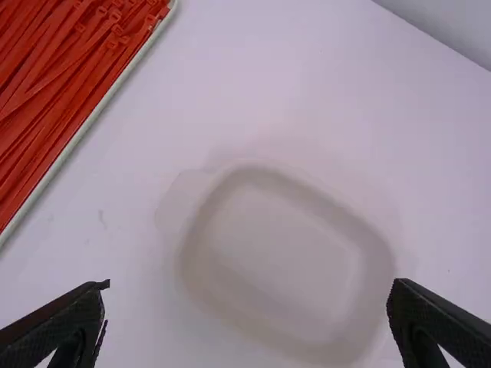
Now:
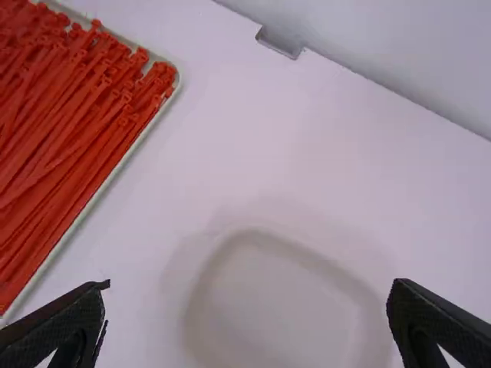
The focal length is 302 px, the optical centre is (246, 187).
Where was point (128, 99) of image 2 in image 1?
[117, 18]
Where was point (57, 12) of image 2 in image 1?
out of view
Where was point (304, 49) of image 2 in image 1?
out of view
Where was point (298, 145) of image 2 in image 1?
[306, 80]
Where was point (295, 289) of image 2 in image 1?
[295, 231]
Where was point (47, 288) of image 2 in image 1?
[36, 221]
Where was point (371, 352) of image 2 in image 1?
[369, 294]
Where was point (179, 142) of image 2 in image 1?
[176, 71]
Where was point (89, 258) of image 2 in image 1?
[79, 192]
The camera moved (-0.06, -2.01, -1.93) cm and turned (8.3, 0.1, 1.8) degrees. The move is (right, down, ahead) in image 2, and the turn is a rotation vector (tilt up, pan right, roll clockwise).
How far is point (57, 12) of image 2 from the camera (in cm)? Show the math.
Same point in image 1: out of view, so can't triangulate
Depth ≈ 36.8 cm
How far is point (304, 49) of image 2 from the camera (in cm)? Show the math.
Same point in image 1: out of view, so can't triangulate
Depth ≈ 42.0 cm
